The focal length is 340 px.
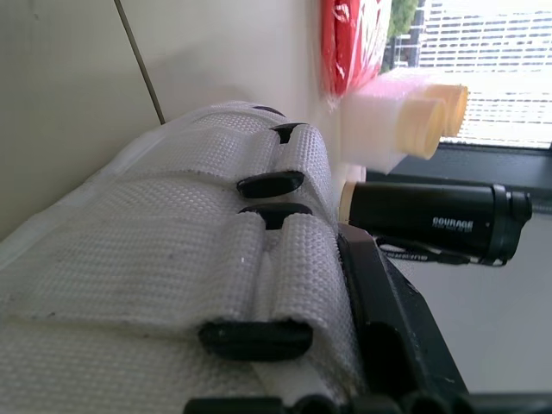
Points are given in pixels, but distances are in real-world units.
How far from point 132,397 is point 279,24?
22.0cm

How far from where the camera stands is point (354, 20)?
0.286m

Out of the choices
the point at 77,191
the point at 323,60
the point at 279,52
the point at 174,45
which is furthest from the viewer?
the point at 323,60

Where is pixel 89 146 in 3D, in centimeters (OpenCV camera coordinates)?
(-5.7, -2.0, 10.1)

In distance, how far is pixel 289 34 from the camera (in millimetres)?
237

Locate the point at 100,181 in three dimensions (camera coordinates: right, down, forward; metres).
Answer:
(-0.051, -0.009, 0.096)

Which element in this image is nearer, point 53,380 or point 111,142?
point 53,380

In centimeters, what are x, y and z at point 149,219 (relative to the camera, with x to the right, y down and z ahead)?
(-2.7, 0.2, 7.1)

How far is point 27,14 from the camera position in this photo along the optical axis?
8.1 centimetres

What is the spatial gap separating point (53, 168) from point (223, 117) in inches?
2.06

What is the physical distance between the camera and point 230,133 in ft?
0.332

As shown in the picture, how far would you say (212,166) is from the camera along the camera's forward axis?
82 millimetres

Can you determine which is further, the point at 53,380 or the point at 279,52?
the point at 279,52

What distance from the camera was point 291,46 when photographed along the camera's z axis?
0.805ft

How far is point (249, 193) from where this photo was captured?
76mm

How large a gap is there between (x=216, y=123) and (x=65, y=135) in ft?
0.143

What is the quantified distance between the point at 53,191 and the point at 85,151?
15 mm

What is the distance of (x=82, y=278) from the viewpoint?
2.53 inches

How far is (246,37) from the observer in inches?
7.00

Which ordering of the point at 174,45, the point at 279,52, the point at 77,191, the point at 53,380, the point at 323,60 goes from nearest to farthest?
the point at 53,380 → the point at 77,191 → the point at 174,45 → the point at 279,52 → the point at 323,60

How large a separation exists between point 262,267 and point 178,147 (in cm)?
5.3

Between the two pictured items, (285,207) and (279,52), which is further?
(279,52)
